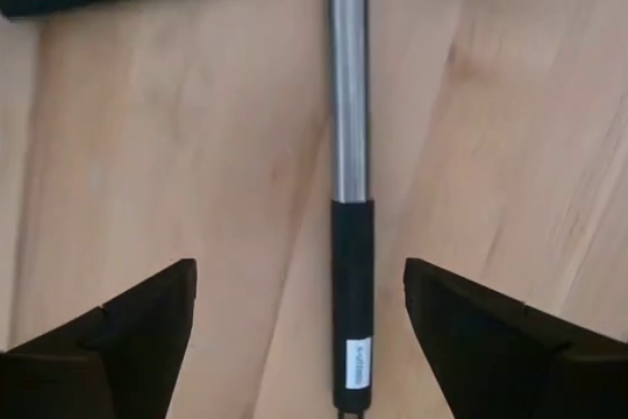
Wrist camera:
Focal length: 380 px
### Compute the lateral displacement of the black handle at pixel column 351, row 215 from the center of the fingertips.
2.8 centimetres right

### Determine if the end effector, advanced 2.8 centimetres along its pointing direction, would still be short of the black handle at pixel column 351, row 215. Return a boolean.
true

